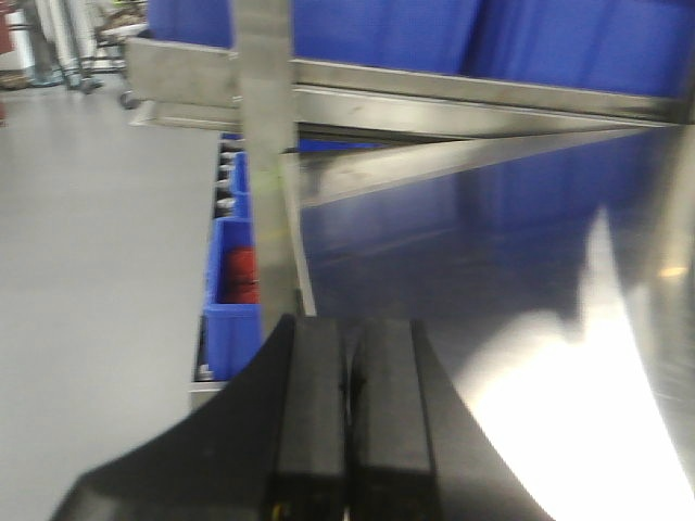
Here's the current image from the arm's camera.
Operator: I need the actual distance from the spot at (74, 181) to the spot at (298, 449), not the on-screen one.
A. 263.2 cm
B. 94.0 cm
C. 440.2 cm
D. 157.3 cm
Robot: A.
Operator: how far past the spot at (298, 449) is the spot at (74, 181), depth-wise
A. 415.3 cm
B. 234.8 cm
Robot: B.
Operator: Which of these two is further from the camera: the spot at (171, 103), the spot at (667, 376)?
A. the spot at (171, 103)
B. the spot at (667, 376)
Robot: A.
